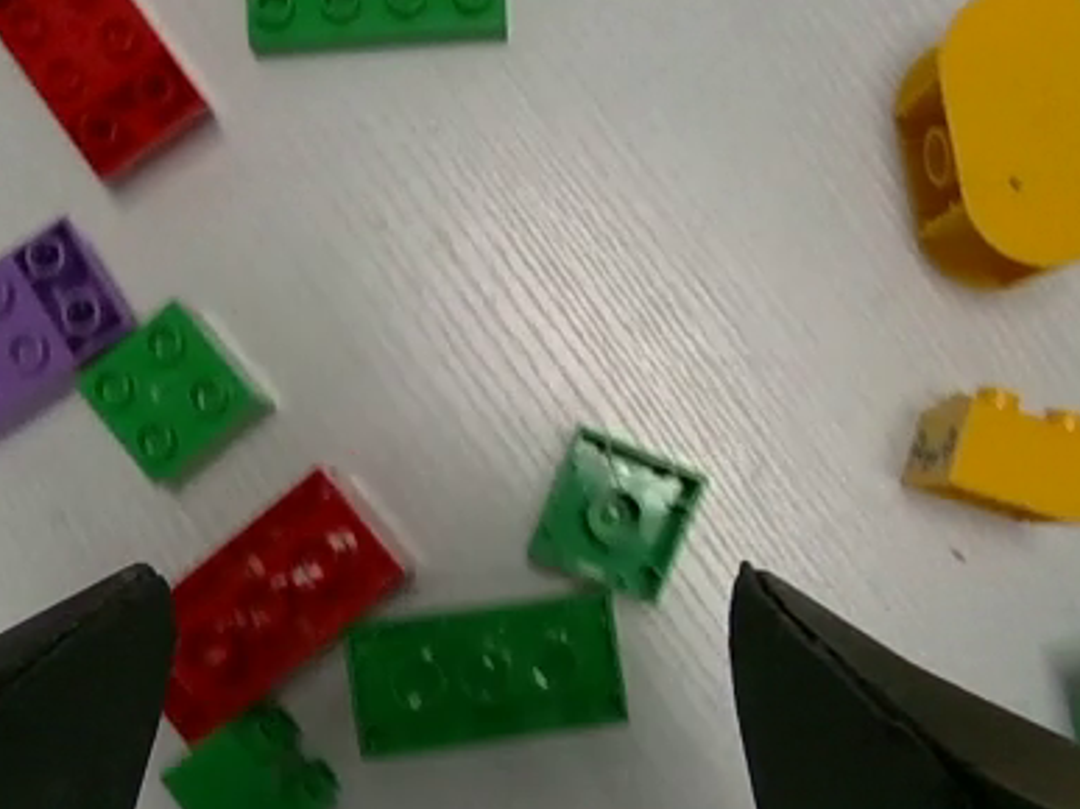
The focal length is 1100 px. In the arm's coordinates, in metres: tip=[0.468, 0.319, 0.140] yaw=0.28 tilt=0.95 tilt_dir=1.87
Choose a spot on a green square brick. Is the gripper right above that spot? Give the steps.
Green square brick: pixel (168, 386)
Going straight down, the gripper lands at: (483, 571)
Gap right in the image ≈ -0.073 m
Gap up in the image ≈ 0.043 m
Image right, in the arm's axes = (cos(yaw), sin(yaw)) = (cos(0.28), sin(0.28)) = (0.961, 0.276)
Image up, in the arm's axes = (-sin(yaw), cos(yaw)) = (-0.276, 0.961)
Move = gap right · image right + gap up · image up = -0.073 · (0.961, 0.276) + 0.043 · (-0.276, 0.961) = (-0.082, 0.021) m
Goal = tip + move = (0.468, 0.319) + (-0.082, 0.021) = (0.386, 0.340) m
Length of the move = √((-0.082)² + 0.021²) = 0.085 m
Lined up (within 0.02 m)? 0.085 ≥ 0.02, so no
